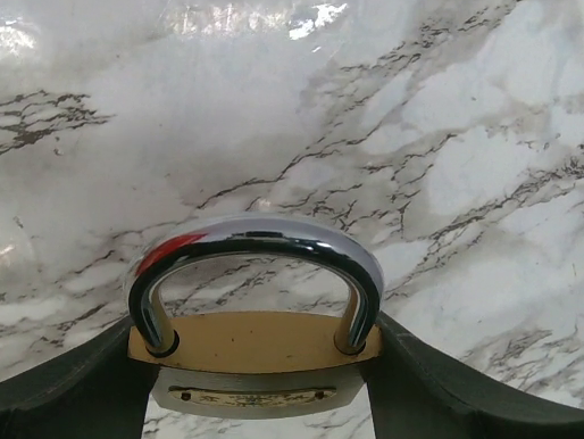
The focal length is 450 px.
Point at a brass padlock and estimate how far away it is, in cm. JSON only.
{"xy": [227, 364], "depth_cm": 10.9}
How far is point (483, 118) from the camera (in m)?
0.21
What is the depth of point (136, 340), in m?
0.12
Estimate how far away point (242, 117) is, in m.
0.17
